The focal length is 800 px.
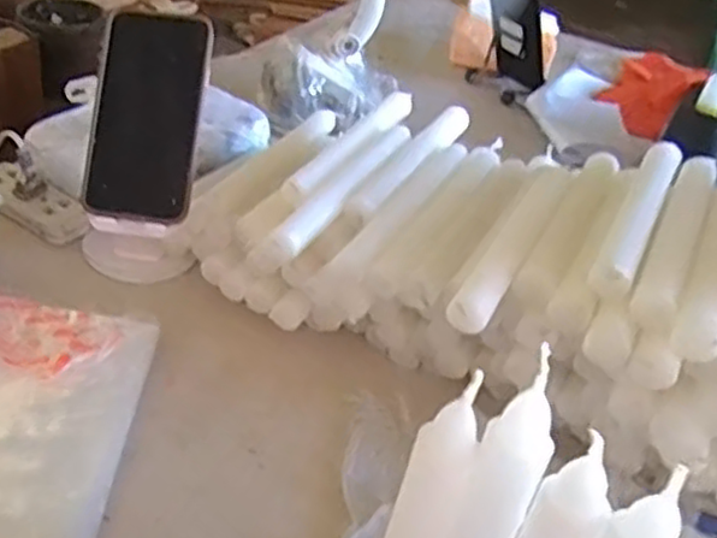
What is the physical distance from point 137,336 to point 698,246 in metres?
0.353

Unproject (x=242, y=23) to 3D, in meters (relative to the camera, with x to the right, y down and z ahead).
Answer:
(-0.223, -0.469, 1.507)

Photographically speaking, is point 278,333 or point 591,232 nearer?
point 591,232

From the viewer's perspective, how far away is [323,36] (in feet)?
2.880

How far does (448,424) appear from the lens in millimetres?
284

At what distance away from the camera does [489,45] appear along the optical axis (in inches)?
41.54

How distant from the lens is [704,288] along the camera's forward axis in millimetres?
459

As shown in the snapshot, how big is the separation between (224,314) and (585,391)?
246 millimetres

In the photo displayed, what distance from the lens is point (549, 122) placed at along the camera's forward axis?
969 mm

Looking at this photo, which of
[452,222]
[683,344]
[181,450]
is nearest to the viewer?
[683,344]

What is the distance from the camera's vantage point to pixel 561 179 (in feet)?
1.937

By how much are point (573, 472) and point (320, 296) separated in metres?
0.293

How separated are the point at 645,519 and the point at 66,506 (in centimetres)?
31.0

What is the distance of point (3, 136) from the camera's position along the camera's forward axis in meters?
0.654

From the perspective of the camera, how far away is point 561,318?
467mm

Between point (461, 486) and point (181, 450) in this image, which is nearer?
point (461, 486)

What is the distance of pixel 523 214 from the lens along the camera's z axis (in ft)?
1.783

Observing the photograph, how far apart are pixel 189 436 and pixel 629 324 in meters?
0.260

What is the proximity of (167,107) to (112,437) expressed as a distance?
0.814ft

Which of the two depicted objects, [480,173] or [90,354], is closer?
[90,354]

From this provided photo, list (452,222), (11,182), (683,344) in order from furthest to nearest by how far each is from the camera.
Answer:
(11,182) → (452,222) → (683,344)

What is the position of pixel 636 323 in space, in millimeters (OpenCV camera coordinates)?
(140, 28, 448)

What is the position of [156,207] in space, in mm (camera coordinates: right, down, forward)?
(-150, -46, 579)
